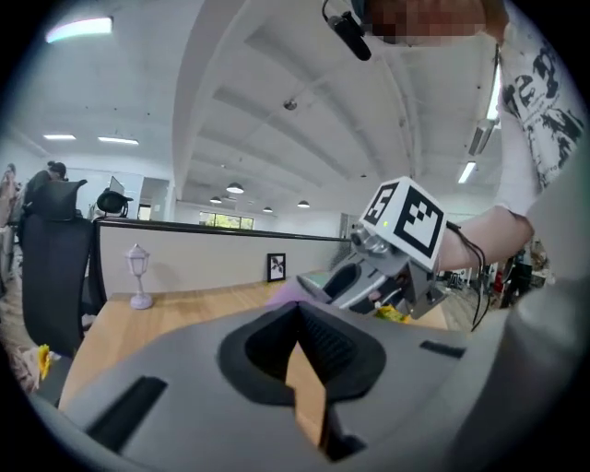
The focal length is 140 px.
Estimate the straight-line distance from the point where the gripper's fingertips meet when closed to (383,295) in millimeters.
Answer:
83

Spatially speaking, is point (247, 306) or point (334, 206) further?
point (334, 206)

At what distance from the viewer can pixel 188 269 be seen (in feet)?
1.474

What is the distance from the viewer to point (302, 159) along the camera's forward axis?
13.623 ft

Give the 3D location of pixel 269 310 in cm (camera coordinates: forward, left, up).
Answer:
(9.0, 1.8, -5.4)

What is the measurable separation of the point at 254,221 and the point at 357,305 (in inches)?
240.72

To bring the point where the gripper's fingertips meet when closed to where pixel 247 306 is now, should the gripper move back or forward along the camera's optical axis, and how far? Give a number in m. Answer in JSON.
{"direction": "forward", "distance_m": 0.322}

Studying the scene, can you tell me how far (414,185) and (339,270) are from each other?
136 millimetres

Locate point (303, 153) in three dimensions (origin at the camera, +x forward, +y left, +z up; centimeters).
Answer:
(387.8, -26.1, 247.5)

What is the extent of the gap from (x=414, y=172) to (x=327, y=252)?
4.709 m

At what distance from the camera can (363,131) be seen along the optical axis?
2630mm

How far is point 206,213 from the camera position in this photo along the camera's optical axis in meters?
5.052

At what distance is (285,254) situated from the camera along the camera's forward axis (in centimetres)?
78.2

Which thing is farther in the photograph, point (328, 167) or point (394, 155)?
point (328, 167)

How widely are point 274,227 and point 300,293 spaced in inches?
236.35

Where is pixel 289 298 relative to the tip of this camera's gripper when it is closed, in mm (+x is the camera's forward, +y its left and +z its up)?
(34, 15, -17)

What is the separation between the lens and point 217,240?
0.528 meters

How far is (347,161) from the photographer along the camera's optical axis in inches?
159.39

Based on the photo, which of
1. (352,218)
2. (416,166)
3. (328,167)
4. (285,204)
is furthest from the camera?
(285,204)

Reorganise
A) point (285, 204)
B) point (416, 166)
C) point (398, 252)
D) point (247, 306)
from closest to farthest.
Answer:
1. point (398, 252)
2. point (247, 306)
3. point (416, 166)
4. point (285, 204)

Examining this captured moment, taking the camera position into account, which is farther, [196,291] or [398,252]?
[196,291]

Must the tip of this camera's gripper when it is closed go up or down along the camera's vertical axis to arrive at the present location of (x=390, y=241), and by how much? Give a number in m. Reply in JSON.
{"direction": "up", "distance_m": 0.048}

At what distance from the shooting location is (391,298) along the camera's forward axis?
122 mm

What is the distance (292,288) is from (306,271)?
0.822 metres

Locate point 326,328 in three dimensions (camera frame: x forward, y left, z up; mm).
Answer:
(72, -19, -56)

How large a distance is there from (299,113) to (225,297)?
11.298 feet

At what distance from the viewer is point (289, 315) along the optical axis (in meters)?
0.091
